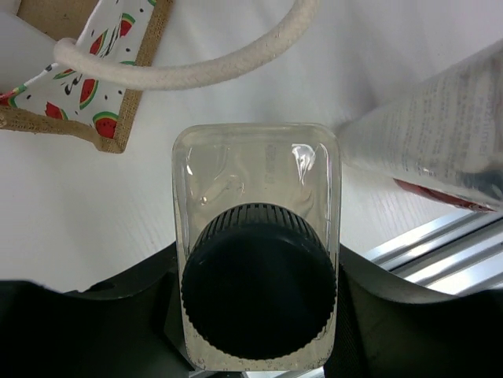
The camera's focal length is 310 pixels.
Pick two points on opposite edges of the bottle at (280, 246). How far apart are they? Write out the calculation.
Real size ≈ 5.0 cm
Endpoints: (178, 248), (338, 246)
Size in pixels = √((338 − 178)² + (248 − 246)²) = 160 px
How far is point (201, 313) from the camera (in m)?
0.073
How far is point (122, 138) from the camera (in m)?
0.285
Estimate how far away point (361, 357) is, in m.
0.066
